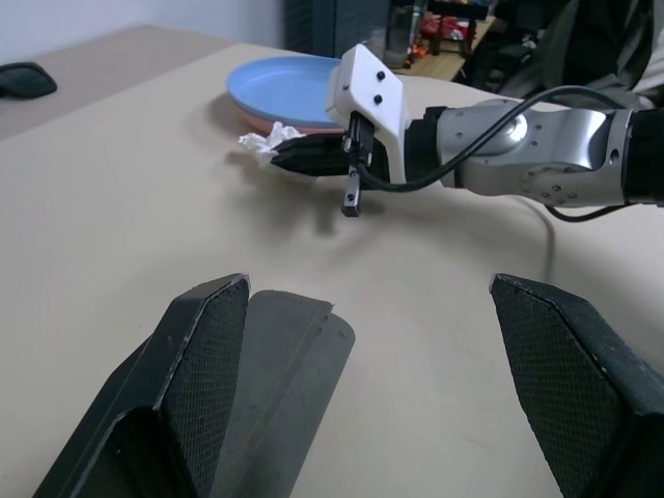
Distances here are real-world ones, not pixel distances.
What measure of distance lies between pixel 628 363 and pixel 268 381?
0.142m

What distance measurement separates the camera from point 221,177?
0.354 meters

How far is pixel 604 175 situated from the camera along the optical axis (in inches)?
9.73

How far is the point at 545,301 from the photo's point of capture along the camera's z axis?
0.256 ft

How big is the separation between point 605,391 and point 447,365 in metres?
0.172

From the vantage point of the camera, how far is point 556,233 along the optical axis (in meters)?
0.327

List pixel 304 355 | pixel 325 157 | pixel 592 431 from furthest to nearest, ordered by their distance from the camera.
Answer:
1. pixel 325 157
2. pixel 304 355
3. pixel 592 431

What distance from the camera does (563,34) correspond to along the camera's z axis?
1.077m

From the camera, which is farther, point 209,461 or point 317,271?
point 317,271

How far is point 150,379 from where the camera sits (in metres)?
0.060

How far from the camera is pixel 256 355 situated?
0.615 ft

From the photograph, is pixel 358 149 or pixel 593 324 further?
pixel 358 149

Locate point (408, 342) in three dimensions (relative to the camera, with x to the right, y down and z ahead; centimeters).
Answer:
(4.4, 5.2, 23.7)

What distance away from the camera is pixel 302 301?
0.699 ft

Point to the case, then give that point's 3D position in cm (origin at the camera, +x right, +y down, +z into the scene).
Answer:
(296, 354), at (-1.6, 4.7, 18.9)

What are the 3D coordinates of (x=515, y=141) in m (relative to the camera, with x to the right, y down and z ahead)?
(0.121, -0.073, 0.267)

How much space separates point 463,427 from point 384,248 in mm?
136

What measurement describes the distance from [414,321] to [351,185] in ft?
0.330
